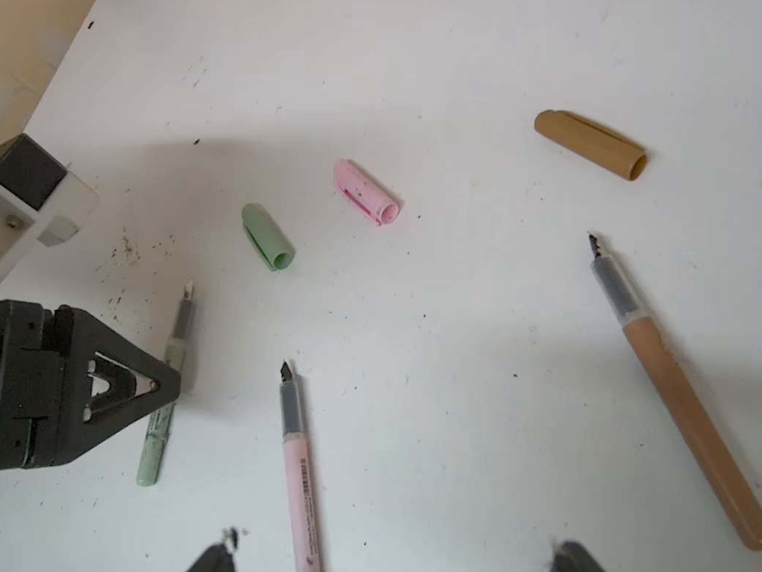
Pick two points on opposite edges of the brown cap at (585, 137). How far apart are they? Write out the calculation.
Physical span ≈ 5.7 cm
Opposite edges: (539, 113), (643, 167)
Apparent span = √((643 - 539)² + (167 - 113)²) = 117 px
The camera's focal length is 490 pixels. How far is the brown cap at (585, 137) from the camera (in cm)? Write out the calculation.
Depth = focal length × physical span / apparent span = 490 × 5.7 / 117 = 23.9 cm
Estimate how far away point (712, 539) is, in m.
0.17
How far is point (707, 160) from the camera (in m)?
0.22
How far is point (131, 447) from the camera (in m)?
0.32
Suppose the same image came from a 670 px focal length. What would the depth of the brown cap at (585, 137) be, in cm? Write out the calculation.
Depth = focal length × physical span / apparent span = 670 × 5.7 / 117 = 32.6 cm
